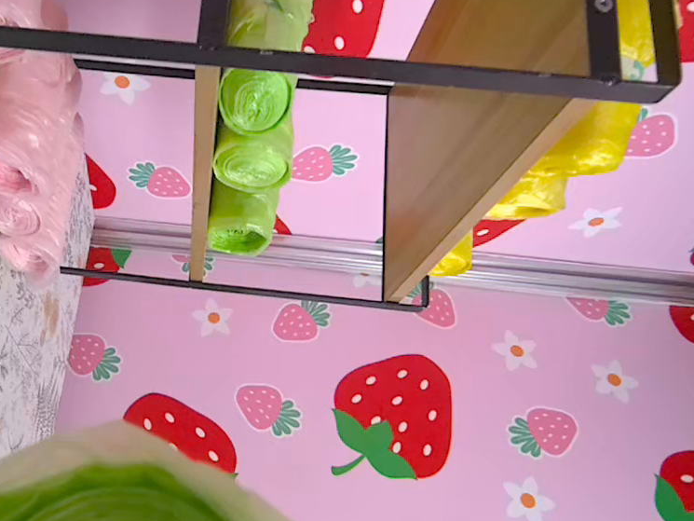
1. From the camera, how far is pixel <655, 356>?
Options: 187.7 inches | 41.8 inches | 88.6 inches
41.8 inches
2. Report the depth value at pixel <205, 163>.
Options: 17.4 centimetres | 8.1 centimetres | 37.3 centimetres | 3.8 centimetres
37.3 centimetres
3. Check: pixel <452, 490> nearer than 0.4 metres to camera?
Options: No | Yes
No
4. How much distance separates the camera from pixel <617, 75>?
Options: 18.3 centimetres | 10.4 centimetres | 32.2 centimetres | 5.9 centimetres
32.2 centimetres
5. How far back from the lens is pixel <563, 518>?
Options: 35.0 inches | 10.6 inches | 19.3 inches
35.0 inches
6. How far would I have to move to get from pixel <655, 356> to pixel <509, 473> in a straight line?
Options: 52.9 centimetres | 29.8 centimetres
29.8 centimetres
